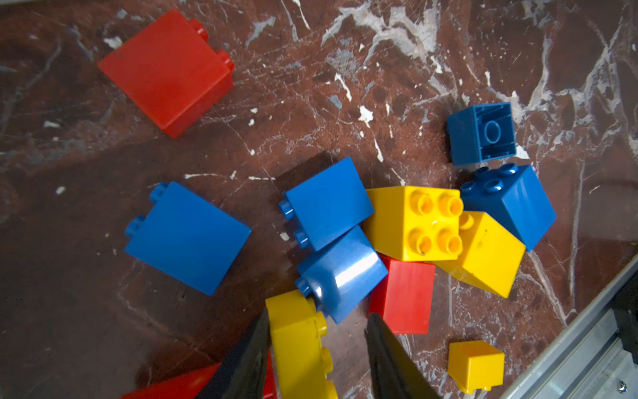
the spot at pixel (553,147) depth = 189 mm
the spot at pixel (548,243) vs the yellow oblong brick near (300,345) depth delta = 95 mm
measured depth of the spot at pixel (391,246) = 109 mm
